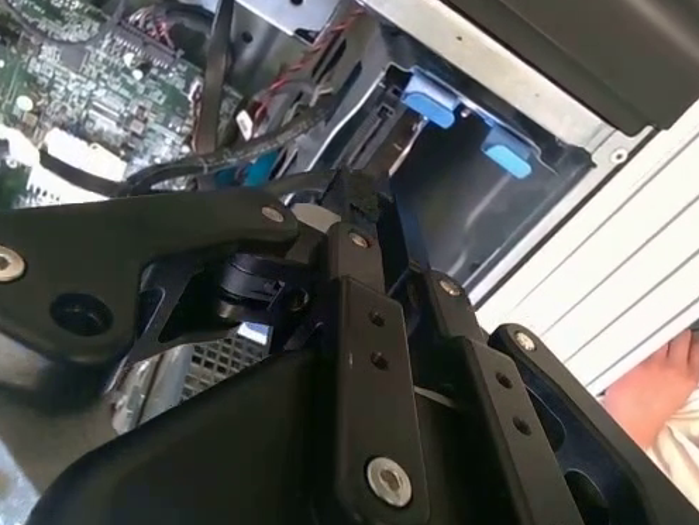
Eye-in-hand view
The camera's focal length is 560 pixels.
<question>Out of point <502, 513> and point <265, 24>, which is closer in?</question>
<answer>Point <502, 513>.</answer>
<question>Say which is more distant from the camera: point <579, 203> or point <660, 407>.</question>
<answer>Point <660, 407>.</answer>
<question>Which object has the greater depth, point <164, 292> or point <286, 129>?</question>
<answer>Point <286, 129>.</answer>
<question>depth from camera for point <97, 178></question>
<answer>Approximately 0.204 m.</answer>
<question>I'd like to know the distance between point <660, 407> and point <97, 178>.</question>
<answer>Approximately 0.652 m.</answer>
